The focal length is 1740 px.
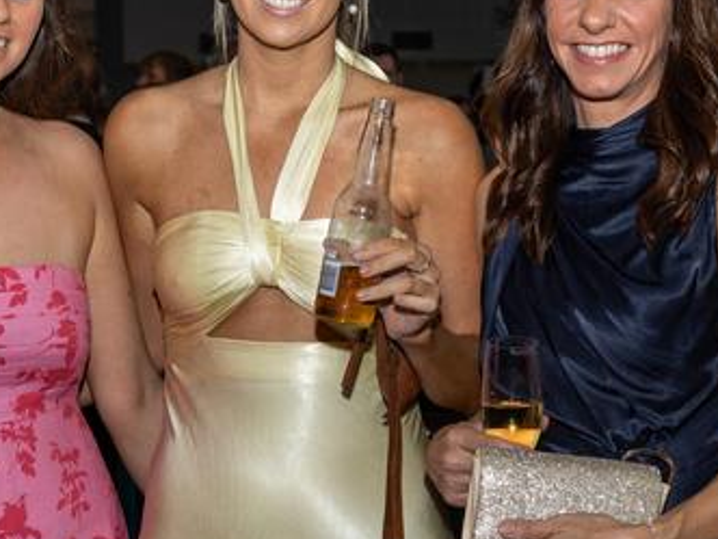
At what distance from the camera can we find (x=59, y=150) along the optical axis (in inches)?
124

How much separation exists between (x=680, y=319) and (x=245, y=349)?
75cm

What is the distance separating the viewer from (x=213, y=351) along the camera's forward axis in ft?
9.77

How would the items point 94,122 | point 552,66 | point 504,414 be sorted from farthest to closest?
point 94,122, point 552,66, point 504,414

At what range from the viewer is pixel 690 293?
262 centimetres

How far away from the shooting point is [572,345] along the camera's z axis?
2.69 meters

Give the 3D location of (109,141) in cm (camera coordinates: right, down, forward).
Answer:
(-45, -23, 317)

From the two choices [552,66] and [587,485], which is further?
[552,66]

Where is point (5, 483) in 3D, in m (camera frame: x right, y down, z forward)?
(-0.58, 0.35, 2.88)

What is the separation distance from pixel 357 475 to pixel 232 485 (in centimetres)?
21

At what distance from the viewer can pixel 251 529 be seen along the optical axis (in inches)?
115

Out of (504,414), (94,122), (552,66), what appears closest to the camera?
(504,414)

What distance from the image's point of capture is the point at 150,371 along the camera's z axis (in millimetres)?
3207

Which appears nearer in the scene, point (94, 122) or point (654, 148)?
point (654, 148)

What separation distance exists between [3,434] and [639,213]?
1.11 meters

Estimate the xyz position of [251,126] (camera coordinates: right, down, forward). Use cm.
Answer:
(-19, -25, 307)

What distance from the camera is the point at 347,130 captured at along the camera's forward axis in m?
3.03

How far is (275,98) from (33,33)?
434 mm

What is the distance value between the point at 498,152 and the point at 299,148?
343 mm

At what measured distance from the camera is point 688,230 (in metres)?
2.61

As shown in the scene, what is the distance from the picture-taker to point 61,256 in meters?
3.03

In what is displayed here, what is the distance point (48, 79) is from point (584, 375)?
4.01ft

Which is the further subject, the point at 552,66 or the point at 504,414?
the point at 552,66
